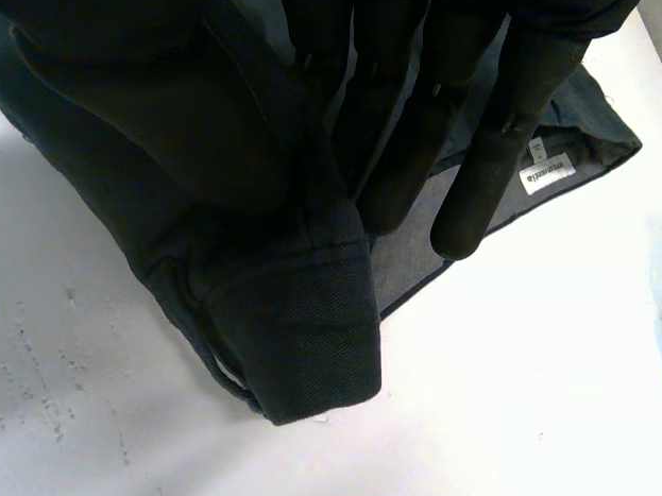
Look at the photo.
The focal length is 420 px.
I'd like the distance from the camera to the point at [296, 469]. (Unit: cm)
Around 15.5cm.
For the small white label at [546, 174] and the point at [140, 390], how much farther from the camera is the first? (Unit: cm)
Around 14.2cm.
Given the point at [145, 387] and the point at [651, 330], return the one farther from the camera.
The point at [651, 330].
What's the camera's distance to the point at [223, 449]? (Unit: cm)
Around 14.7cm.
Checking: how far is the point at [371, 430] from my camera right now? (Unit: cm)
Around 17.2cm.
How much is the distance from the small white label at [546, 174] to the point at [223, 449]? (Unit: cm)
Around 26.0cm.
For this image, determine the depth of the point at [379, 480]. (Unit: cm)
Around 16.8cm.
